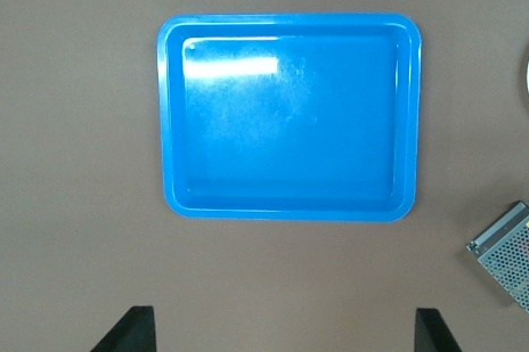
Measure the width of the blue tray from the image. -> 33.4 centimeters.
